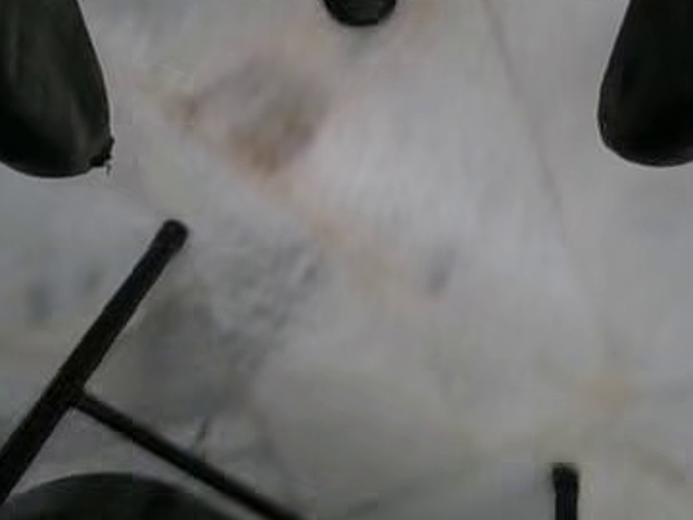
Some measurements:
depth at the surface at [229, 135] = 622 mm
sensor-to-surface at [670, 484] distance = 688 mm
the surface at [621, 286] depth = 661 mm
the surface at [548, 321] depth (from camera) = 662 mm
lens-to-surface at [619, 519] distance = 689 mm
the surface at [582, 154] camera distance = 641 mm
